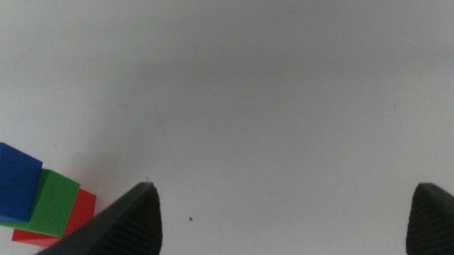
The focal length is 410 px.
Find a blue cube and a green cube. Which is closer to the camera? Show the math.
Blue cube: pixel (6, 169), depth ~ 32.0 cm
Green cube: pixel (57, 192), depth ~ 36.8 cm
Comparison: 32.0 < 36.8
Closer to the camera: blue cube
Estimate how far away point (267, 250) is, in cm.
40.8
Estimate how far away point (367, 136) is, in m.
0.448
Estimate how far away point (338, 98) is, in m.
0.473
